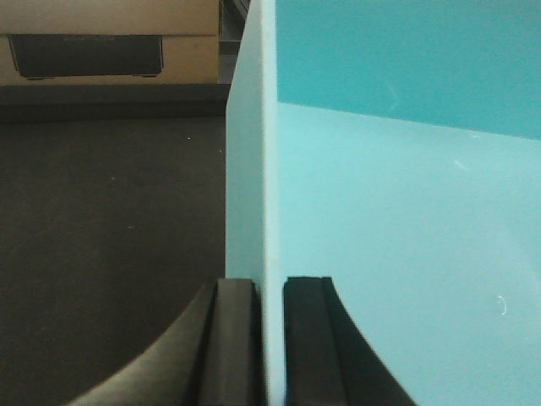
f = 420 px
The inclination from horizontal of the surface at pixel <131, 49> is 73°.
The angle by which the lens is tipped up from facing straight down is 49°.
